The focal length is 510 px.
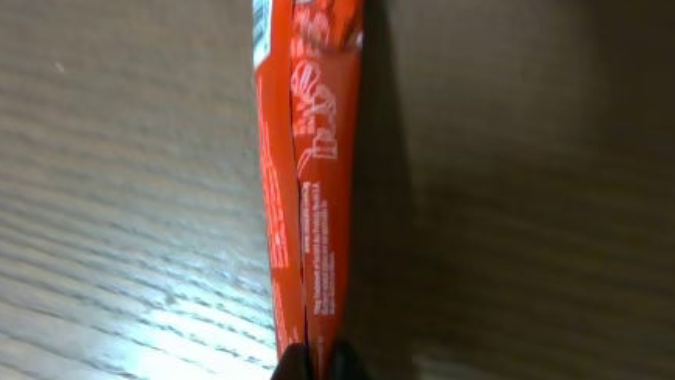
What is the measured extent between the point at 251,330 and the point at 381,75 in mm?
68

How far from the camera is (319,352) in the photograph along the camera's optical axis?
8.7 cm

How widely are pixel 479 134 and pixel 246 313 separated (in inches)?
2.73

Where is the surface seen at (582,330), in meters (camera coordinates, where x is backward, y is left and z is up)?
(-0.116, -0.055, -0.032)

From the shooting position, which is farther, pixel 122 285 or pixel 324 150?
pixel 122 285

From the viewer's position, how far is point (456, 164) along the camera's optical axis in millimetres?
117

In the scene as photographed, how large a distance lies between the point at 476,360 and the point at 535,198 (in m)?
0.039

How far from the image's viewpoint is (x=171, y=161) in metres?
0.122

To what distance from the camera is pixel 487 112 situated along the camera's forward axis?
116 millimetres

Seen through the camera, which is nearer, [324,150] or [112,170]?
[324,150]

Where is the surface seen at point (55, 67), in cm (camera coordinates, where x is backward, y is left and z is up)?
(-12.4, 7.2, 3.1)

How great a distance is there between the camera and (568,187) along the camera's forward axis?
115 millimetres

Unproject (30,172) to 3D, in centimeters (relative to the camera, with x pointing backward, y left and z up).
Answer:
(-12.5, 7.9, 0.5)

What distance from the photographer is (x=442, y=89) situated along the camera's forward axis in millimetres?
117

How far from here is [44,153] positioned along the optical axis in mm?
125

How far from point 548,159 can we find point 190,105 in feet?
0.276

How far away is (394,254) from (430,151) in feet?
0.082

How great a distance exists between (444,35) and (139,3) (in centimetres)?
7.4

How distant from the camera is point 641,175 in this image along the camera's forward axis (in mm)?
114

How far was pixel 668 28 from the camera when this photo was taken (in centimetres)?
11.3
